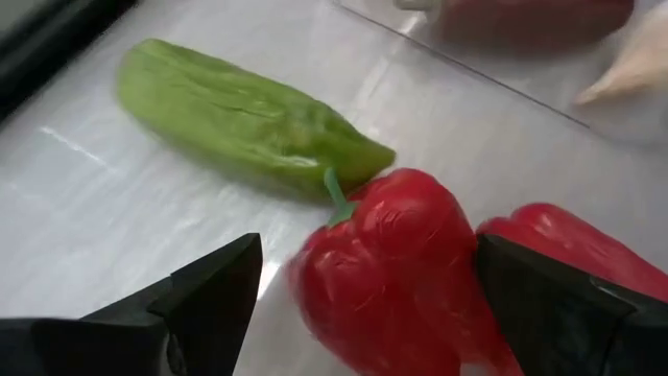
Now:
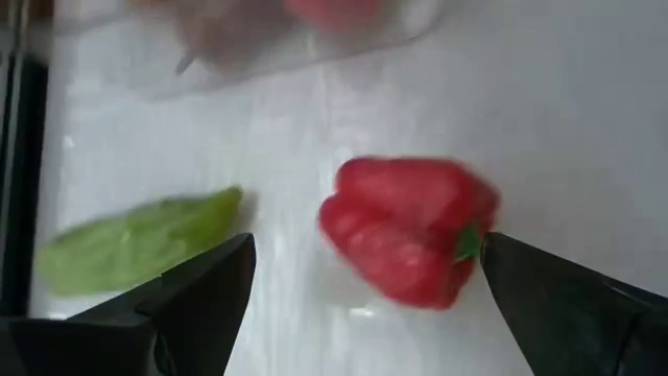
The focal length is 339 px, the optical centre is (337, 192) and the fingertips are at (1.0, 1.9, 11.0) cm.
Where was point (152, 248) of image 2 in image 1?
[287, 138]
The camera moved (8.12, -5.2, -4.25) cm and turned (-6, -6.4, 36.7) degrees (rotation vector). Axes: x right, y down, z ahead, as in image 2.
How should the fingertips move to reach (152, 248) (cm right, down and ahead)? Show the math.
Same point in image 1: (287, 138)
Lens distortion: small
Without the rotation = (287, 138) rotated by (6, 6.4, -36.7) degrees = (289, 134)
Shift in x = 289 - 152 = 137 px
Pixels from centre = 289 - 337 = -48 px
Depth = (focal length × move right - pixels from centre × move ahead) / shift = (339 × 8.12 - (-48) × (-4.25)) / 137 = (2752.68 - 204) / 137 = 2548.68 / 137 = 18.6 cm
Right of the camera = (x - centre x) × depth / focal length = (152 - 337) × 18.6 / 339 = -10.2 cm
Down from the camera = (y - centre y) × depth / focal length = (248 - 192) × 18.6 / 339 = 3.1 cm
From the fingertips = (right, down, depth) - fingertips = (-10.2, 3.1, 18.6) - (1.0, 1.9, 11.0) = (-11.2, 1.2, 7.6) cm
If I closed now, would that point be between the fingertips? no
